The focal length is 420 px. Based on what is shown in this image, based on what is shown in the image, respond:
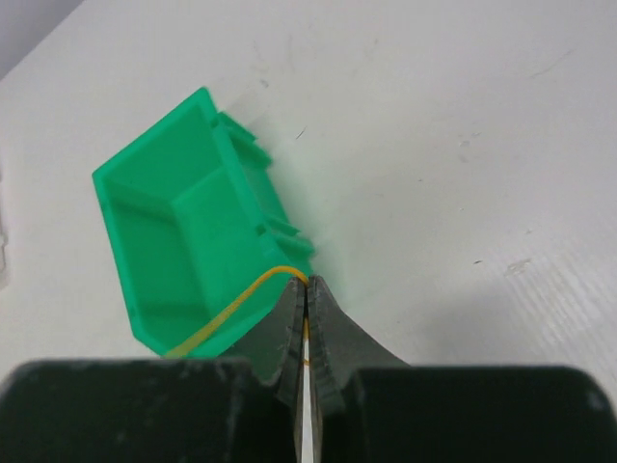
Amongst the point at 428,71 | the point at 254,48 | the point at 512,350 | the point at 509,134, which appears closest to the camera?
the point at 512,350

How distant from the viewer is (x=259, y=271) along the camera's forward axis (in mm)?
341

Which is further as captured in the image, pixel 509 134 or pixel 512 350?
pixel 509 134

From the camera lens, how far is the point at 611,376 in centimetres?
23.7

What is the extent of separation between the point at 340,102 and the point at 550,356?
0.240 m

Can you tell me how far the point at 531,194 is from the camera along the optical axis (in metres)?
0.274

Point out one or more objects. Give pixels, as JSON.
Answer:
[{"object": "yellow strand", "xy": [225, 316]}]

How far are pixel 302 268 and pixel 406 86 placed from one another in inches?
6.49

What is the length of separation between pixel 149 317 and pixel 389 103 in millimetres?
242

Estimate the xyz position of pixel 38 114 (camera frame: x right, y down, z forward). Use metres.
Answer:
(-0.342, -0.148, 0.517)

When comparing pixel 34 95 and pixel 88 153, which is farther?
pixel 34 95

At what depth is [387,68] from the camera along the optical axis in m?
0.335

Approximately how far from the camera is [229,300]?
13.60 inches

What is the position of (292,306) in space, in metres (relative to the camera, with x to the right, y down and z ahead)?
(-0.005, 0.020, 0.111)

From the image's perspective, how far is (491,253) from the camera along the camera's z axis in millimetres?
276

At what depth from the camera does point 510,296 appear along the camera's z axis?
0.266m

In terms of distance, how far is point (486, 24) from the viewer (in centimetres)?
31.1

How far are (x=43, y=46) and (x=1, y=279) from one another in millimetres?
308
